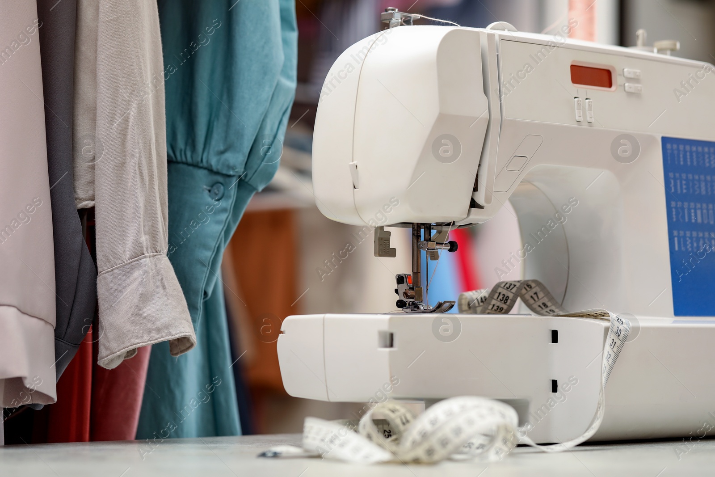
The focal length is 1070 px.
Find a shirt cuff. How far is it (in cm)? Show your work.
Location: (141, 310)
Edge pixels: (115, 367), (159, 252)
Size in the image = √((159 − 115)² + (367 − 252)²) = 123 px
True size ≈ 8.3 cm
Distance = focal length × true size / size in the image = 1070 × 8.3 / 123 = 72.2 cm
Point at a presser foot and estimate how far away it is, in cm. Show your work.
Location: (428, 308)
Edge pixels: (402, 309), (453, 306)
Size in the image = √((453 − 402)² + (309 − 306)²) = 51 px
True size ≈ 3.7 cm
Distance = focal length × true size / size in the image = 1070 × 3.7 / 51 = 77.6 cm
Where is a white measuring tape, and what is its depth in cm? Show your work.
Location: (455, 414)
Edge pixels: (260, 454), (629, 322)
Size in the image = √((629 − 260)² + (454 − 322)²) = 392 px
True size ≈ 24.2 cm
Distance = focal length × true size / size in the image = 1070 × 24.2 / 392 = 66.1 cm
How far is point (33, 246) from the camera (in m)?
0.713
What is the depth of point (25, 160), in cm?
71.6
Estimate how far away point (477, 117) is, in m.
0.744
